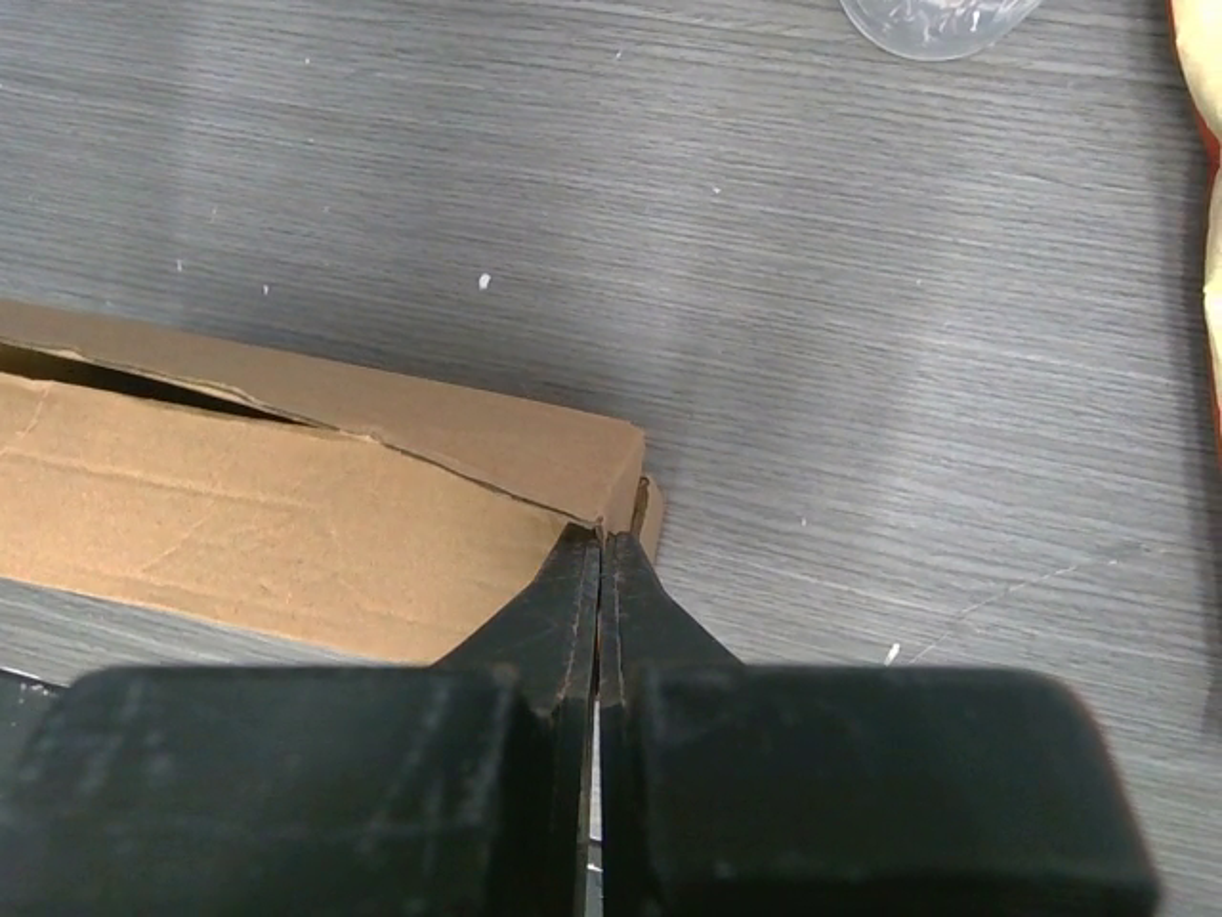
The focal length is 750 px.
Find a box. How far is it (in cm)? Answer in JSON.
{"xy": [346, 507], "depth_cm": 16.8}
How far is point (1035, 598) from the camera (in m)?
0.24
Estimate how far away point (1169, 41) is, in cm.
21.4
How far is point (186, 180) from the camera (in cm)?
26.3
